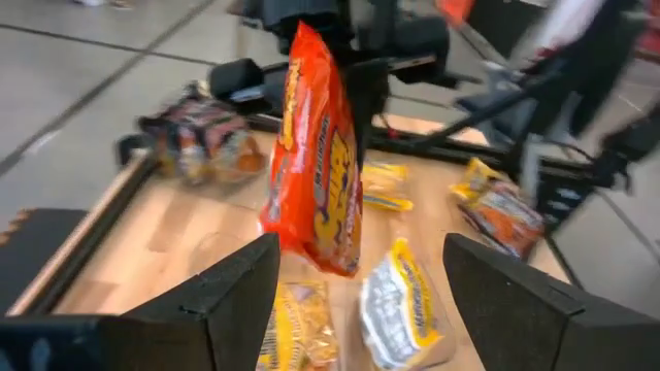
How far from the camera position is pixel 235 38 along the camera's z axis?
10.766 feet

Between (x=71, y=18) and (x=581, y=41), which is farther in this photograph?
(x=71, y=18)

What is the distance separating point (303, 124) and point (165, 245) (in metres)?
0.390

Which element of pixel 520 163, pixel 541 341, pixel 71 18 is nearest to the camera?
pixel 541 341

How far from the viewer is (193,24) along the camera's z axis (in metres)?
3.338

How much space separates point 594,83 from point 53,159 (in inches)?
106.73

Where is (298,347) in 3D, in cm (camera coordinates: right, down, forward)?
(-3.7, 17.4, 36.3)

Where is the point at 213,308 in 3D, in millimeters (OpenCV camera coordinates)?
(-22, 22, 61)

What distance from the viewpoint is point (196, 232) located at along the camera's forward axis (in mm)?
492

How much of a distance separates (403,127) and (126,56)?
269.4 cm

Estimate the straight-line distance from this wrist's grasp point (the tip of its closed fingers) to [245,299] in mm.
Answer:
45

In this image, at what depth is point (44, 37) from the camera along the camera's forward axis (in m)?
2.577

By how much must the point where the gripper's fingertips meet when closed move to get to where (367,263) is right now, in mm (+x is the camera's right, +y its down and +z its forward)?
(43, 94, 397)

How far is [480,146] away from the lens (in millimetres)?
801

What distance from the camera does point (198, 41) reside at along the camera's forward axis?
3060 mm

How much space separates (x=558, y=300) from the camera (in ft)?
0.206

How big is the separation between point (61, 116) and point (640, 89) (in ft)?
19.118

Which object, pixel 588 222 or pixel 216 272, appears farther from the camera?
pixel 588 222

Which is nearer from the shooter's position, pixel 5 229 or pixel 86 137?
pixel 5 229

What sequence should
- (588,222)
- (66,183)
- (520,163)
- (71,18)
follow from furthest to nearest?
(71,18)
(588,222)
(66,183)
(520,163)

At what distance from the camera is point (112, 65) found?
248.1cm

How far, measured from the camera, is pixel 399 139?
0.761 metres

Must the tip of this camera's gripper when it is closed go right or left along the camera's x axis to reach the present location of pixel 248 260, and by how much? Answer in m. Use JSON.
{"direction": "left", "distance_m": 0.031}

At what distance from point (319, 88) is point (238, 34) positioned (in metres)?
3.631

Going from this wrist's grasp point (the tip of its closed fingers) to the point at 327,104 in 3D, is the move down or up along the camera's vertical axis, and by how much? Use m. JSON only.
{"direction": "up", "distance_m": 0.063}

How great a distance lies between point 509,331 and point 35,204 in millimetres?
1949

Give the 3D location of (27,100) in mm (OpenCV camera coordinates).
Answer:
(-1844, -534, 1996)
